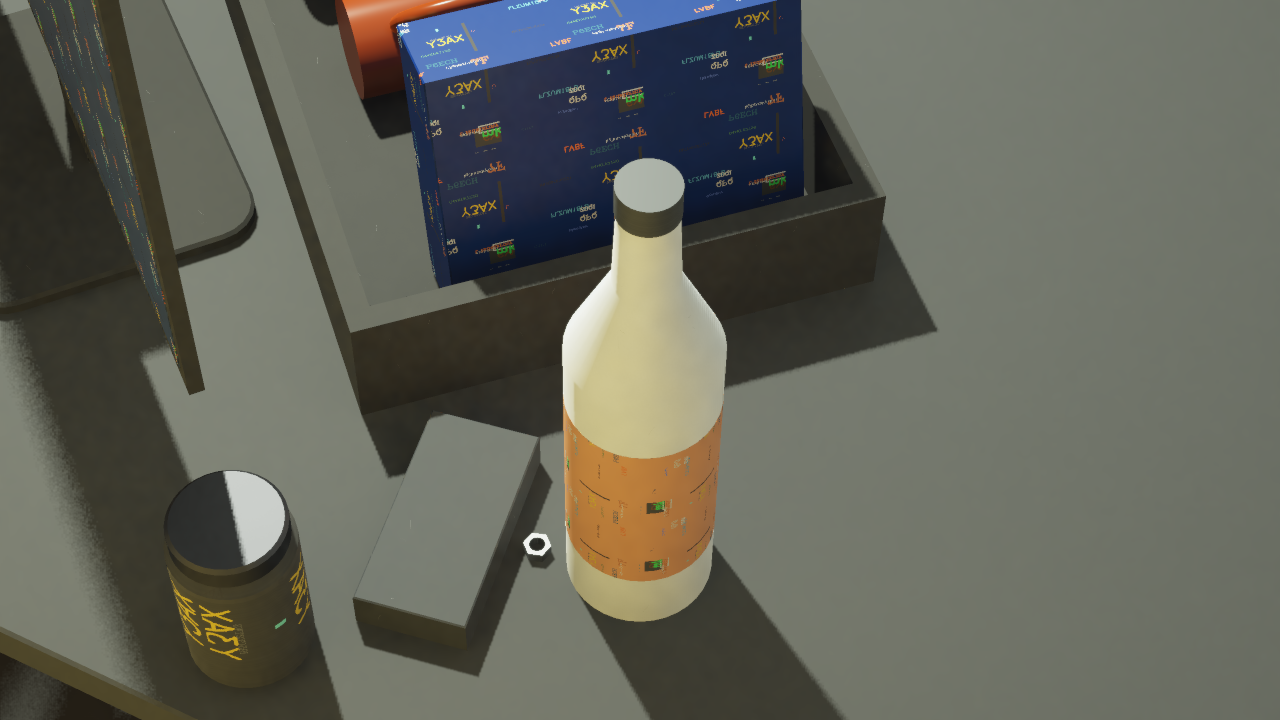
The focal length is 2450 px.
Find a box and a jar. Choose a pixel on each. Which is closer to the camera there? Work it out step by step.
Box: at (589, 109), depth ≈ 127.6 cm
Jar: at (239, 578), depth ≈ 114.6 cm
Depths: 114.6 < 127.6
Closer: jar
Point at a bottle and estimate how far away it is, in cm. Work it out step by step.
Position in the image: (642, 414)
Opposite edges: (563, 390), (723, 390)
Size in the image = 723 − 563 = 160 px
Real size ≈ 7.4 cm
Distance = focal length × real size / size in the image = 2450 × 7.4 / 160 = 113.3 cm
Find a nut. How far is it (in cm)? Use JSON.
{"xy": [537, 554], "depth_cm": 127.2}
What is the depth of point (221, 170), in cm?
141.9
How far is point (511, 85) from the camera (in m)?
1.25
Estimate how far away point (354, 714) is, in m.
1.22
